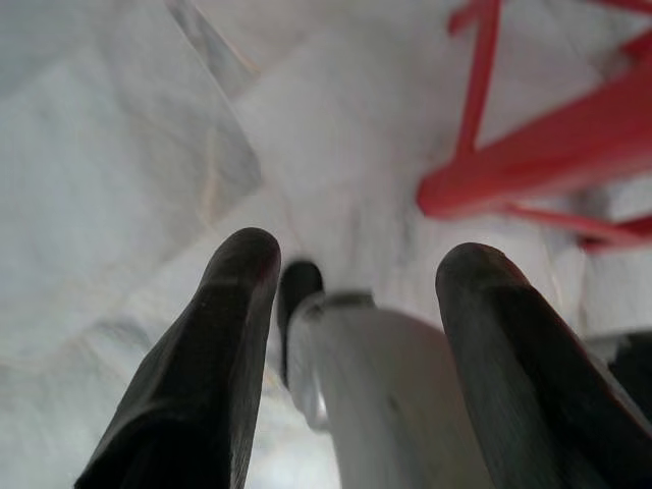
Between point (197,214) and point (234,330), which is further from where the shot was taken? Point (197,214).
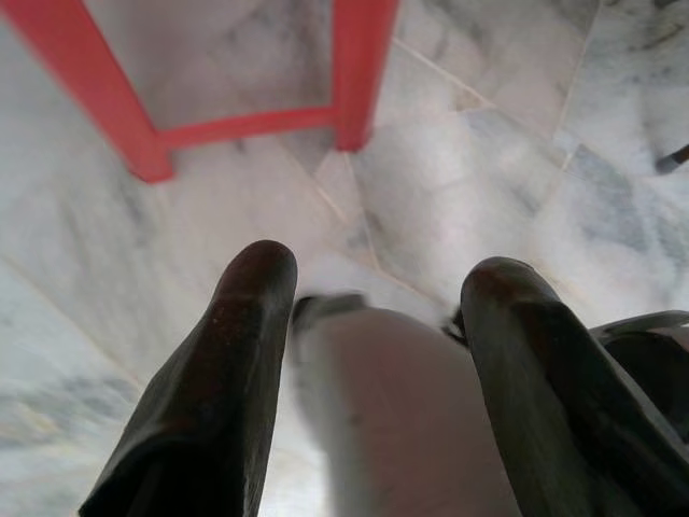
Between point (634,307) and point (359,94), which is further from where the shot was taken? Point (634,307).
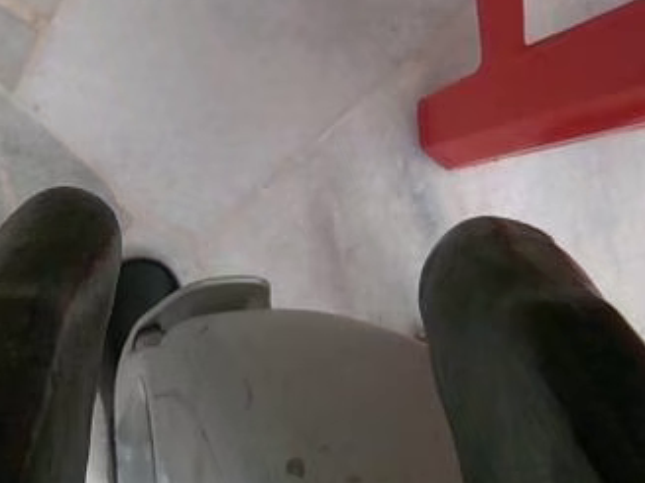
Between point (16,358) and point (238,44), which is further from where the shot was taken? Point (238,44).
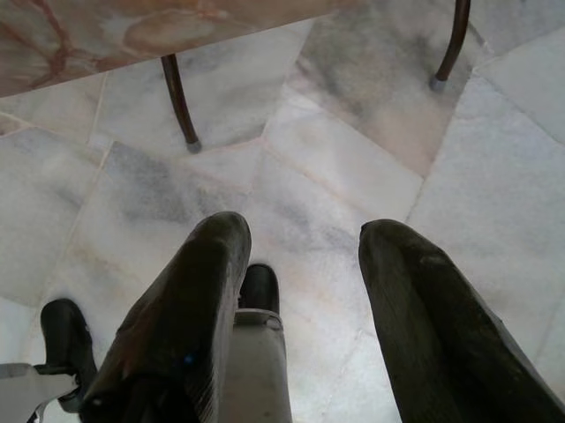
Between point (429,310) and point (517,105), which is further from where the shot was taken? Point (517,105).
